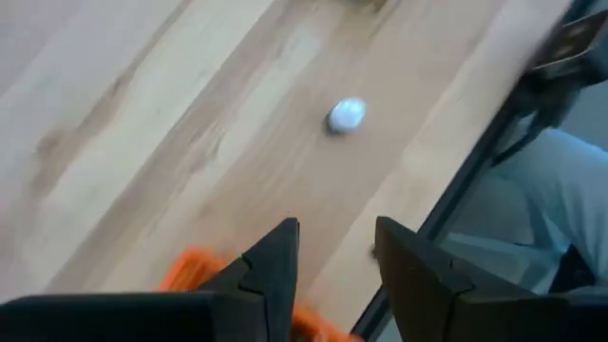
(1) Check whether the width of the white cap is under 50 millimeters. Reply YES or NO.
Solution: YES
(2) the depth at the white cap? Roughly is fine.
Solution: About 206 millimeters from the camera.
